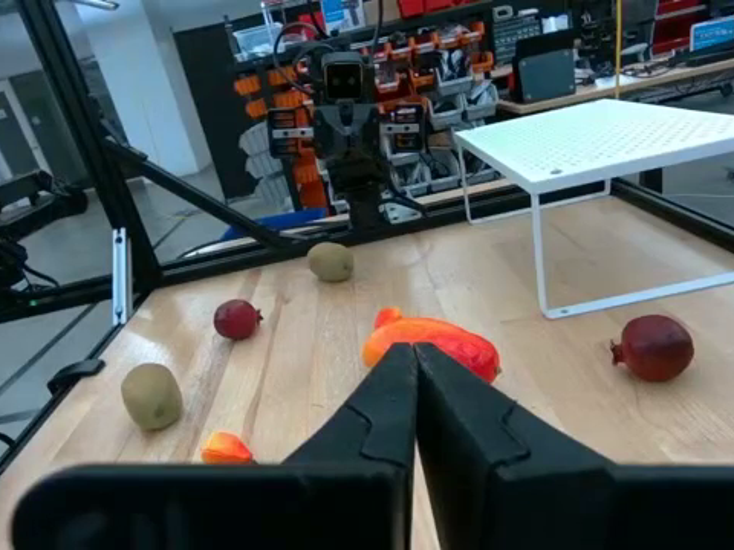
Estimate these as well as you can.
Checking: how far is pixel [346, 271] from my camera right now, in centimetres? 64.6 cm
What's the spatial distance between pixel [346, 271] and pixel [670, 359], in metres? 0.389 m
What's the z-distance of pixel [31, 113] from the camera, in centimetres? 460.8 cm
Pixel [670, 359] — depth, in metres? 0.346 m
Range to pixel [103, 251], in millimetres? 3679 mm
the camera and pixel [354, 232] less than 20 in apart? No
